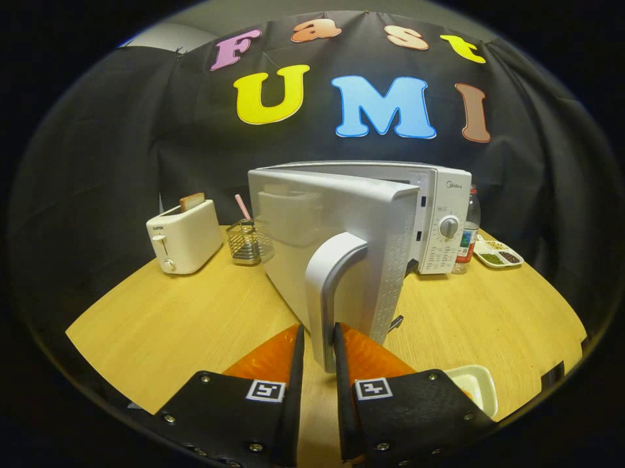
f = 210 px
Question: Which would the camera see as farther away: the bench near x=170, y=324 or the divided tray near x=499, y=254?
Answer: the divided tray

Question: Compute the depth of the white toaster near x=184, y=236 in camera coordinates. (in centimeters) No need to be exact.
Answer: roughly 44 centimeters

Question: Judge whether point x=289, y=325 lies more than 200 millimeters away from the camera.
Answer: yes

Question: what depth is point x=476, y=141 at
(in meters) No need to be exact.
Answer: roughly 0.52 meters

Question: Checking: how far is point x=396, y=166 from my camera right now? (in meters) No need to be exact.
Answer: roughly 0.32 meters

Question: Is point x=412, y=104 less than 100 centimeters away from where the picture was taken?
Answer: yes

